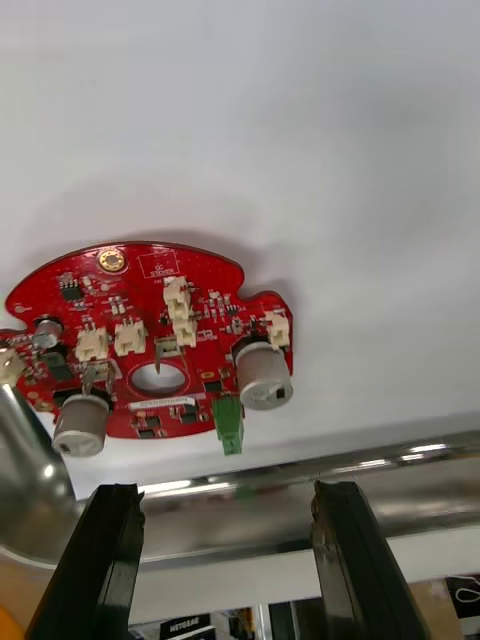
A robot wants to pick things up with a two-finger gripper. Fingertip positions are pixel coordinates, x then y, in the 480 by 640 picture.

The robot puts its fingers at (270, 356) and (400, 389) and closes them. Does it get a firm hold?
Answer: No

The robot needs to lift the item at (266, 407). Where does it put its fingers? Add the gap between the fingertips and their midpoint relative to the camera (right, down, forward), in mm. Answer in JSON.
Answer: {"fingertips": [[199, 357], [322, 349]], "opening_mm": 38, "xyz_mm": [10, 13, 121]}

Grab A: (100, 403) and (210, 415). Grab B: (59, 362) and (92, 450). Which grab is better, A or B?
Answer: B

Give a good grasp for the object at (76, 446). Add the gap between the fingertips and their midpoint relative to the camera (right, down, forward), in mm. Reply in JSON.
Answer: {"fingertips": [[24, 400], [142, 416]], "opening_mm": 38, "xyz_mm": [-48, 33, 131]}

